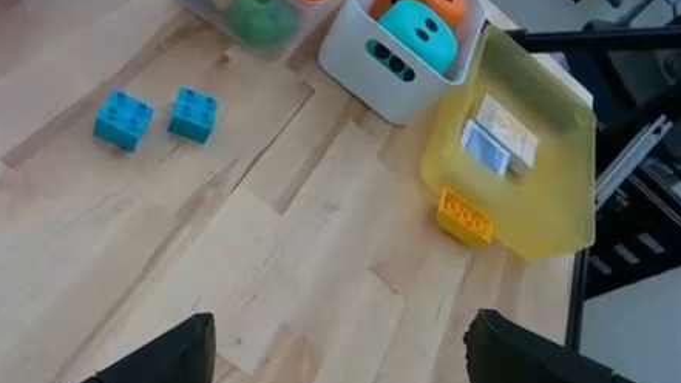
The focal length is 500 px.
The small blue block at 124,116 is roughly 3 cm across.
